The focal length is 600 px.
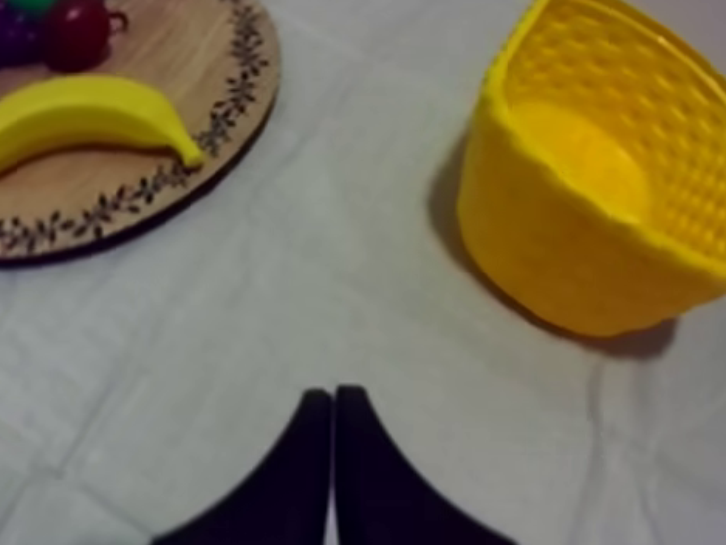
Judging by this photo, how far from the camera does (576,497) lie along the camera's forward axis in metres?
0.291

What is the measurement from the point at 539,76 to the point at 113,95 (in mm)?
299

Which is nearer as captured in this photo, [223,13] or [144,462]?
[144,462]

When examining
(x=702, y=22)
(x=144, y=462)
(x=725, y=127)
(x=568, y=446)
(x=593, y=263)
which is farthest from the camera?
(x=702, y=22)

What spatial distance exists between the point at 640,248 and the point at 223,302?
0.203 m

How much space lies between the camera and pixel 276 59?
37.5cm

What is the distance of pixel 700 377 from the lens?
13.93 inches

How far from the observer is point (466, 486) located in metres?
0.281

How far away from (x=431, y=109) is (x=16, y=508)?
1.162ft

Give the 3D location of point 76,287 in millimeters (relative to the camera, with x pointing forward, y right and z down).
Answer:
(280, -145, 8)

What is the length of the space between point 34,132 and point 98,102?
0.132 feet

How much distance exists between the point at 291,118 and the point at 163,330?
16.5 centimetres

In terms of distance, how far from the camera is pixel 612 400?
1.076 ft

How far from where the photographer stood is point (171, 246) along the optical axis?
0.306m

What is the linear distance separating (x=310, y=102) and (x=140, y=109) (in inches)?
4.75

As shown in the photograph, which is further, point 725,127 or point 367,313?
point 725,127

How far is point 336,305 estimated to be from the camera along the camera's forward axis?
314mm

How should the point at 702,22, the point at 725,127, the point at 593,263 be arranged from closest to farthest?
the point at 593,263, the point at 725,127, the point at 702,22

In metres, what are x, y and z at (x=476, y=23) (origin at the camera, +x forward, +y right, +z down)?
(0.486, 0.099, -0.216)

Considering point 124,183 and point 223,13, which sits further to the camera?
point 223,13

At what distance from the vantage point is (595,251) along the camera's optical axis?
0.888 feet

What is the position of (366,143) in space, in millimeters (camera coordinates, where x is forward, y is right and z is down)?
(378, 2, -82)

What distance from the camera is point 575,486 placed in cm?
29.5
